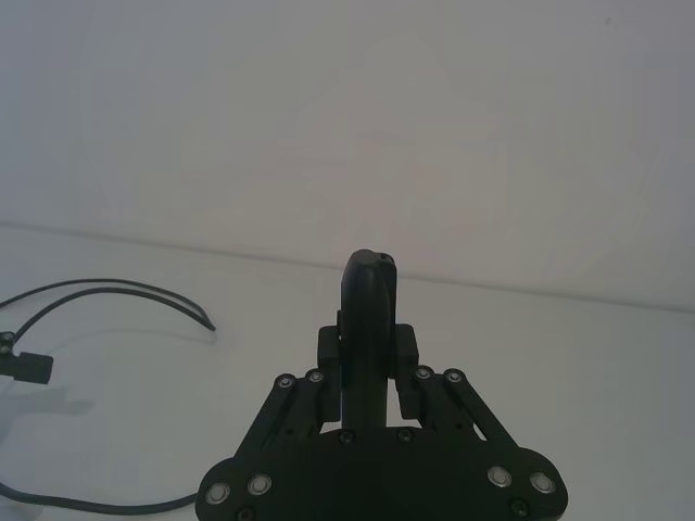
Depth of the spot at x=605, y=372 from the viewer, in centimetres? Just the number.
39.3
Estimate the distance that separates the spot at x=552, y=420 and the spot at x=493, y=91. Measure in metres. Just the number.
0.326
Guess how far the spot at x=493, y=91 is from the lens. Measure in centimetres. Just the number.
44.9
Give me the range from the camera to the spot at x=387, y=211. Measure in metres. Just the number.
0.537
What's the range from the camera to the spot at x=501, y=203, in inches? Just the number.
19.7
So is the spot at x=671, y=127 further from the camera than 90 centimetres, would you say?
no
